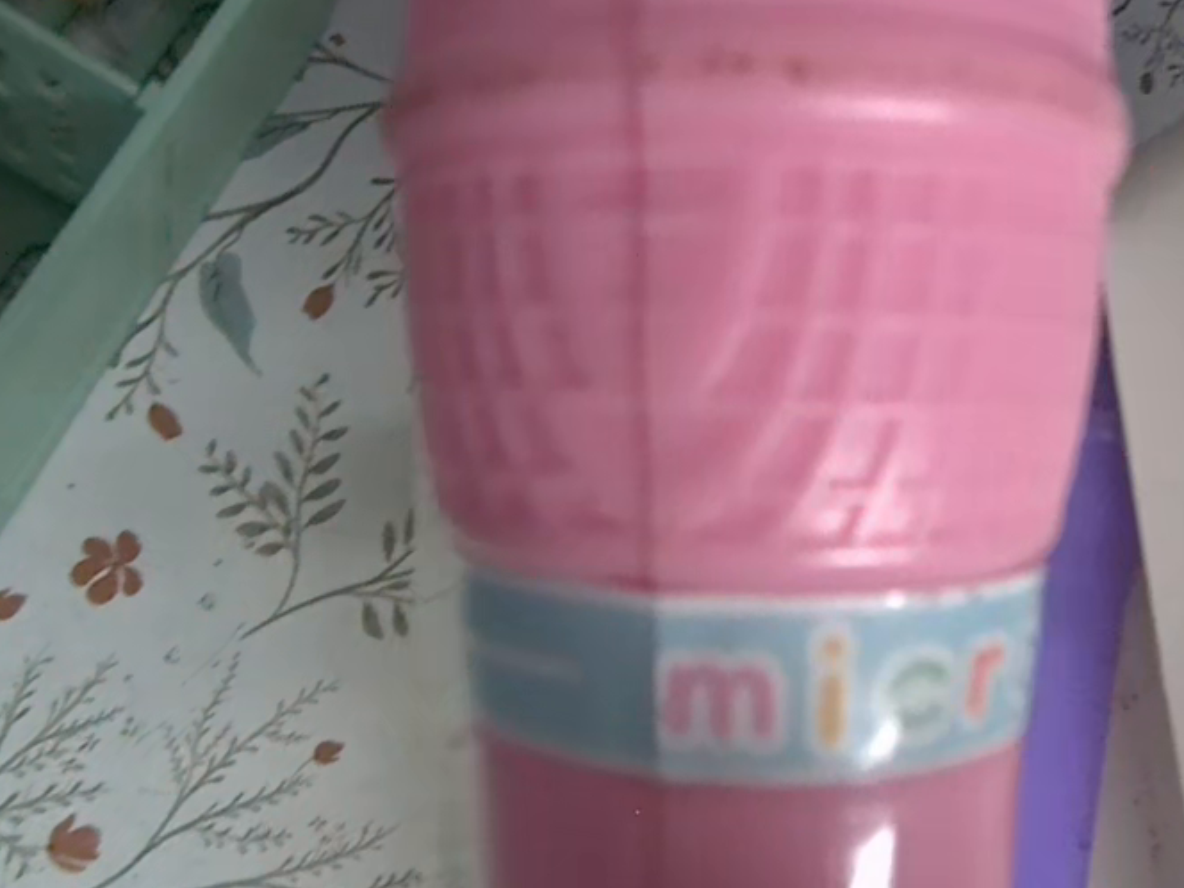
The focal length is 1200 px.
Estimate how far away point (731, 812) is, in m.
0.062
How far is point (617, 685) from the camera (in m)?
0.063
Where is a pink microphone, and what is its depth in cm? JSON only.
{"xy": [753, 238], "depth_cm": 5.8}
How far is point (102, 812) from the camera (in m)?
0.285
